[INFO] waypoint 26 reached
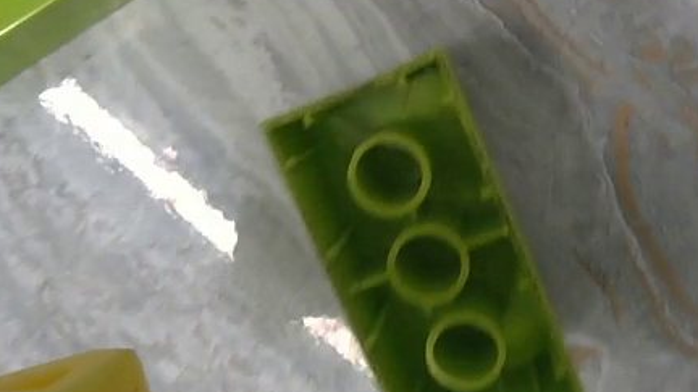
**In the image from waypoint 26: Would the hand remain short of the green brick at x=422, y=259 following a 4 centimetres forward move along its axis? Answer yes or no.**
No.

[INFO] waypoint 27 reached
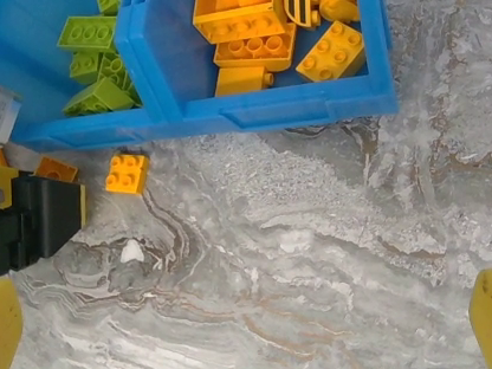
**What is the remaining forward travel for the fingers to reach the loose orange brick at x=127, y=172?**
About 26 centimetres.

